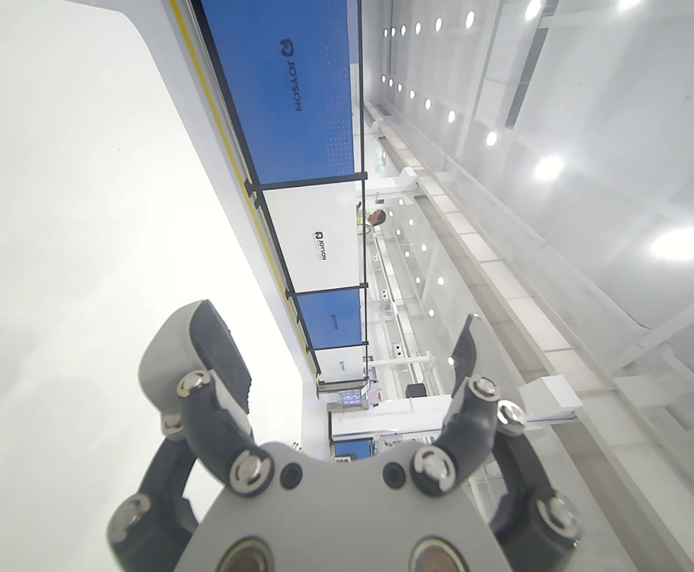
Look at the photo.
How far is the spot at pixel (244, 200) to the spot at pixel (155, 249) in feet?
7.2 feet
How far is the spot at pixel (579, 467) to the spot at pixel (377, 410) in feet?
8.3 feet
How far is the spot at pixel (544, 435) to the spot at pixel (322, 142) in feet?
13.4 feet
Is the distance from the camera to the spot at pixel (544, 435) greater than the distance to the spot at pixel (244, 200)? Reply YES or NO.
YES
